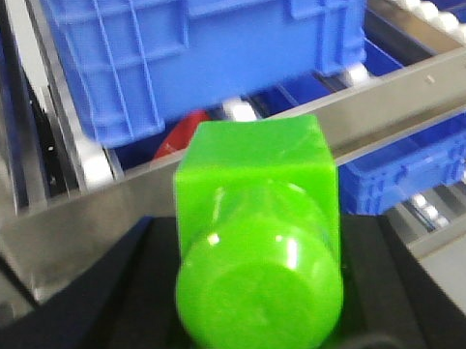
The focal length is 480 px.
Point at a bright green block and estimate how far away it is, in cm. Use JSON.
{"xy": [252, 183], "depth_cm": 9.6}
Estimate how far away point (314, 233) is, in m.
0.087
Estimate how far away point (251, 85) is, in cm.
53.3
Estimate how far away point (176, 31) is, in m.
0.431
